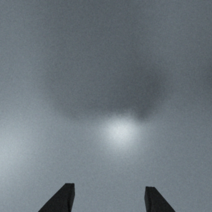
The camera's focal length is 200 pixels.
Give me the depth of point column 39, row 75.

6.9 in.

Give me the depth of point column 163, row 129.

7.4 in.

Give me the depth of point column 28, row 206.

9.1 in.

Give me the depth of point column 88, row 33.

6.3 in.

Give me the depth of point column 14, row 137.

7.8 in.

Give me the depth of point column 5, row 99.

7.2 in.

